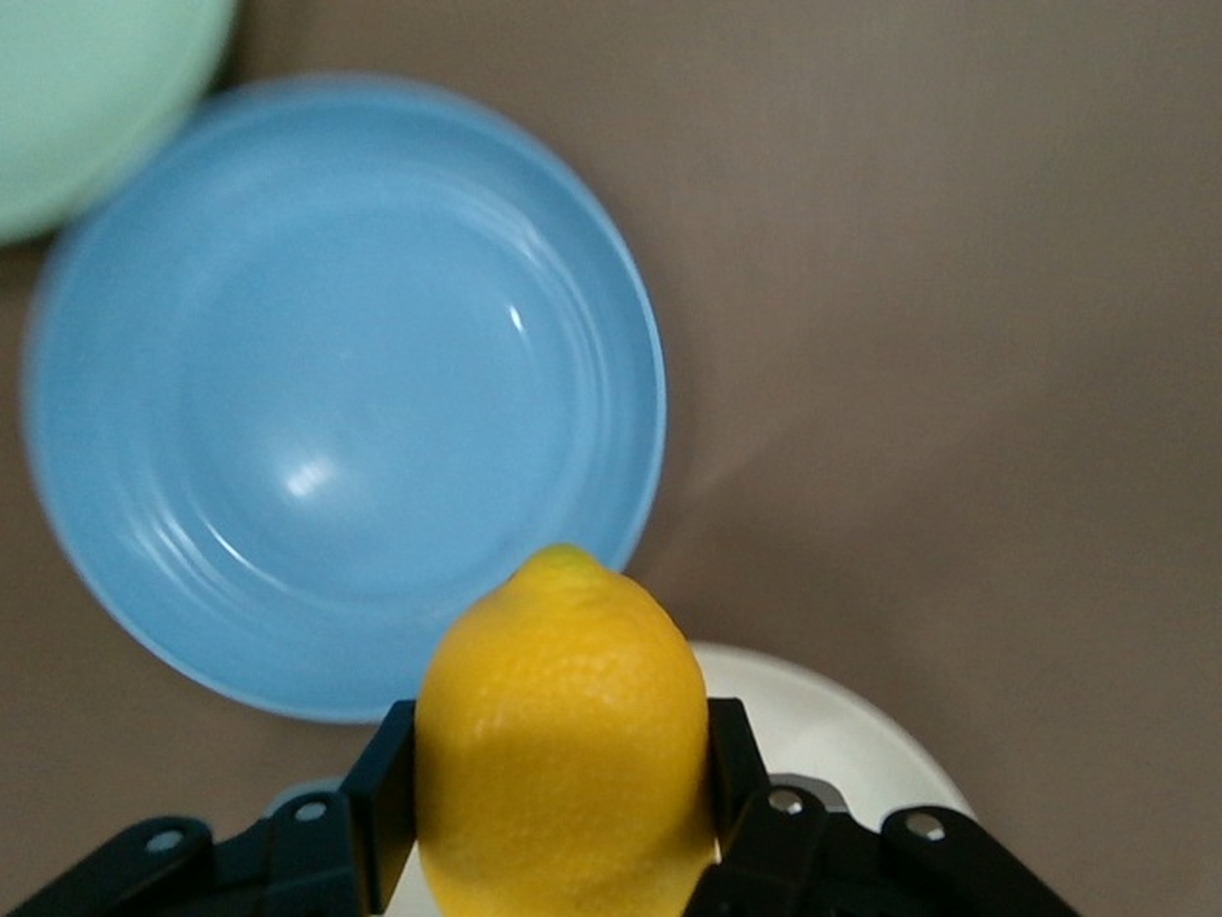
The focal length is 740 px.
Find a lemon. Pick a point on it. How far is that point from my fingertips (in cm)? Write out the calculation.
Where the fingertips would meet: pixel (567, 730), depth ≈ 16.4 cm
Lemon: pixel (562, 707), depth ≈ 12.1 cm
Ahead = object depth − fingertip depth = 12.1 − 16.4 = -4.3 cm
Right of the fingertips ≈ 0.2 cm
Down from the fingertips ≈ -1.9 cm
Total distance = √(ahead² + right² + down²) = √((-4.3)² + 0.2² + (-1.9)²) = 4.7 cm
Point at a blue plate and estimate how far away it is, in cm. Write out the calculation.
Position in the image: (346, 354)
Edge pixels: (66, 552), (606, 216)
Apparent size = √((606 − 66)² + (552 − 216)²) = 636 px
True size ≈ 19.4 cm
Depth = focal length × true size ÷ apparent size = 740 × 19.4 ÷ 636 = 22.6 cm
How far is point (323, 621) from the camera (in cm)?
23.6
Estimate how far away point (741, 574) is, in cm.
25.5
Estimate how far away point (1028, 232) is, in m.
0.258
